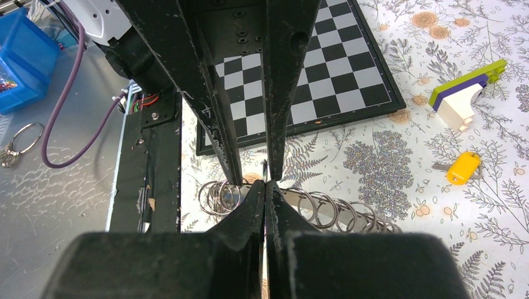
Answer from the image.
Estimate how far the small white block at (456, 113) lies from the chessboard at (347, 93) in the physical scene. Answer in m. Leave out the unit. 0.142
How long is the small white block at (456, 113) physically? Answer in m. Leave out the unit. 0.055
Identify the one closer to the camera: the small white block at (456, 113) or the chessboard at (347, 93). small white block
